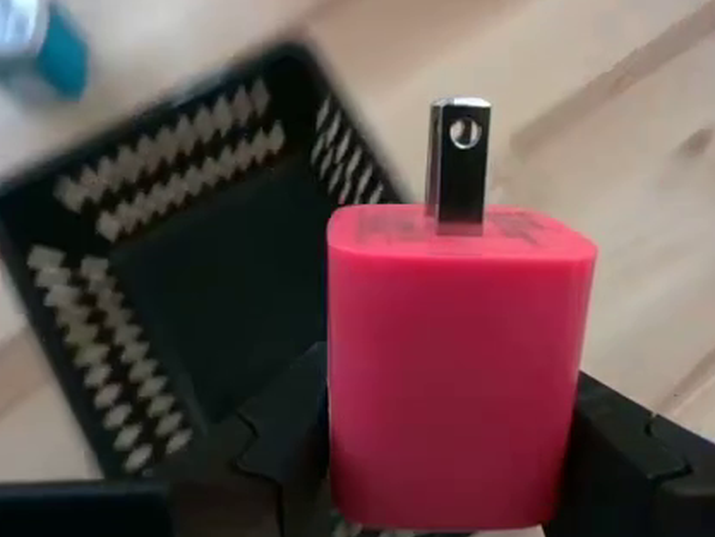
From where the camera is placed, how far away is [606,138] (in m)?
0.28

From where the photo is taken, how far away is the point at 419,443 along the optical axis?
7.4cm

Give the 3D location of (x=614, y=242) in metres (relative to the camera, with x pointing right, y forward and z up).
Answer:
(0.124, 0.263, 0.012)

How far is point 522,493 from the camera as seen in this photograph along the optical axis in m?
0.08

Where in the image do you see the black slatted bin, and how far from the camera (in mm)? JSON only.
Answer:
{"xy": [192, 283], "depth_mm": 257}

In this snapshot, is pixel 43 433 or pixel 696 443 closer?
pixel 696 443

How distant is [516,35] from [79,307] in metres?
0.25

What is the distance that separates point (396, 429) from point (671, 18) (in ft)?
1.06

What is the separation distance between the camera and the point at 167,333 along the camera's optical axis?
0.25m

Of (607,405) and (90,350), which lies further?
(90,350)

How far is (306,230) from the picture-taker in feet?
0.87

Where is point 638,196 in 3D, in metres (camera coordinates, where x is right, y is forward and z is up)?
(0.139, 0.269, 0.036)

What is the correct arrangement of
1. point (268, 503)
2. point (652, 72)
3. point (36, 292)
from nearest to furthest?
1. point (268, 503)
2. point (36, 292)
3. point (652, 72)

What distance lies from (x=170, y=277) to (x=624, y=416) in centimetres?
22.1

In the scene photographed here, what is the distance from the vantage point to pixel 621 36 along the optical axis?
29.6 cm

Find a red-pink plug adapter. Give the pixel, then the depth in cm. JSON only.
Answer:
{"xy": [460, 369], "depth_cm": 7.1}

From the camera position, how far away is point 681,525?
57mm

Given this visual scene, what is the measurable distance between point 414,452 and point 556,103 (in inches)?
10.05

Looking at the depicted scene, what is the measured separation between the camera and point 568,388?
73 millimetres
